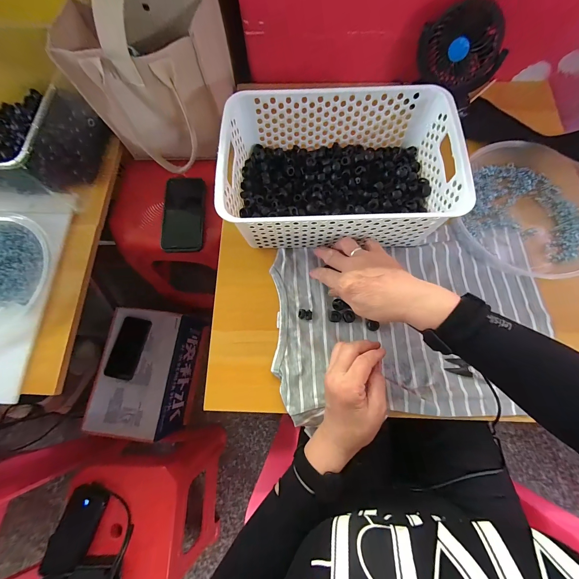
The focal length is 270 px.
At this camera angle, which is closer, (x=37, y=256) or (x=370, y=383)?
(x=370, y=383)

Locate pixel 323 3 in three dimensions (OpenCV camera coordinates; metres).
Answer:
(0.054, -0.454, 0.426)

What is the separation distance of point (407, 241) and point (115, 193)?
0.572m

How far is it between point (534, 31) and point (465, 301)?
0.506m

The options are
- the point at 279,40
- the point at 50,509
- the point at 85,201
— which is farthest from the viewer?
the point at 50,509

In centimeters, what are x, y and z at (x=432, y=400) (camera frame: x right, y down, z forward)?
(19.2, 14.9, 36.2)

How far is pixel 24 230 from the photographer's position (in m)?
0.485

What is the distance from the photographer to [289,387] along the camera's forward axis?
367mm

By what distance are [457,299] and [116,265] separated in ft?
3.252

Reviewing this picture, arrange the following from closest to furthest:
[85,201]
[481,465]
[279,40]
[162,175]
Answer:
[481,465] → [279,40] → [85,201] → [162,175]

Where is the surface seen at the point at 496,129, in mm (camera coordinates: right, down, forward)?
(422, -327, 550)

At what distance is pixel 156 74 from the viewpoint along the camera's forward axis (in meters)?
0.388

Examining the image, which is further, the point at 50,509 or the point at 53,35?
the point at 50,509

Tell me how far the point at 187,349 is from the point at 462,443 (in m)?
0.691

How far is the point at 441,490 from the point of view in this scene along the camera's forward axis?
0.373 m

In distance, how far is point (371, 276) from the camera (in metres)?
0.324

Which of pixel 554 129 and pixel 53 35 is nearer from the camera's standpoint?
pixel 53 35

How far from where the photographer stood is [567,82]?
1.689 ft

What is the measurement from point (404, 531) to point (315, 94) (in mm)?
513

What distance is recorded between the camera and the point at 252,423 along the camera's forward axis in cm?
86.6

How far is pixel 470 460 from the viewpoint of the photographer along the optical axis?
380 mm

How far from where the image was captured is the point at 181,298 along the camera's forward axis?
0.775m

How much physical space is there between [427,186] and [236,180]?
28.4cm
